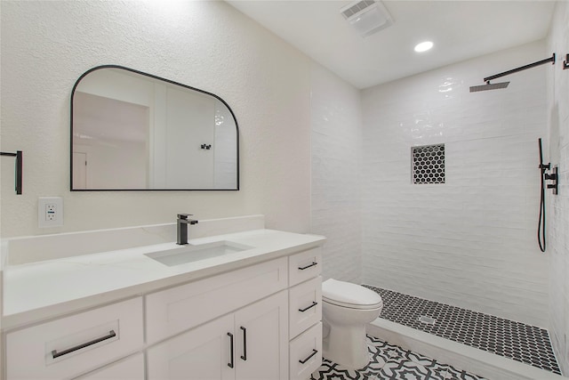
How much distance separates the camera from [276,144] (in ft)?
7.15

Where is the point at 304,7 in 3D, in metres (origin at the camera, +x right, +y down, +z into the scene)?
(0.14, -1.25, 1.88)

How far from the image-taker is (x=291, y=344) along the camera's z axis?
55.7 inches

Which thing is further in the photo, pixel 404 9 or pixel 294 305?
pixel 404 9

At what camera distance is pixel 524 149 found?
2.31m

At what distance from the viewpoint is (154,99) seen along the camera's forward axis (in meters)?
1.50

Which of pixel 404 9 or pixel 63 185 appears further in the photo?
pixel 404 9

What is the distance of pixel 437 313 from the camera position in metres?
2.51

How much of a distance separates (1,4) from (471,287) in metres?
3.61

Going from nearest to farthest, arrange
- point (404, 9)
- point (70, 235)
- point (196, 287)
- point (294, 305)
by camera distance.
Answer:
point (196, 287) → point (70, 235) → point (294, 305) → point (404, 9)

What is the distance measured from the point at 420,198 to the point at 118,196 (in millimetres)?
2720

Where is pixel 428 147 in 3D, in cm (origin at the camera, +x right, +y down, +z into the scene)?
(149, -44, 286)

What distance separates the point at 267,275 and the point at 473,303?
91.6 inches

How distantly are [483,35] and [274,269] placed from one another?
2.46 metres

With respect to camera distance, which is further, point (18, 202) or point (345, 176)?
point (345, 176)

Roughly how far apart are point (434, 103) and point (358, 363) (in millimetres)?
2465

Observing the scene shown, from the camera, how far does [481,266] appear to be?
2527 mm

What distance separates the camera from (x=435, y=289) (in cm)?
277

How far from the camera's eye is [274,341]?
1.32 m

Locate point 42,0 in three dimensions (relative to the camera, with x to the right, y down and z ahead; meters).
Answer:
(-1.02, -0.80, 1.15)

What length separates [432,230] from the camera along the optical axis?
2.80 meters

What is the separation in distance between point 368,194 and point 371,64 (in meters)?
1.41

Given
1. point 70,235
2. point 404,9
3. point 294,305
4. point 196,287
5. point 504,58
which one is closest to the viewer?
point 196,287
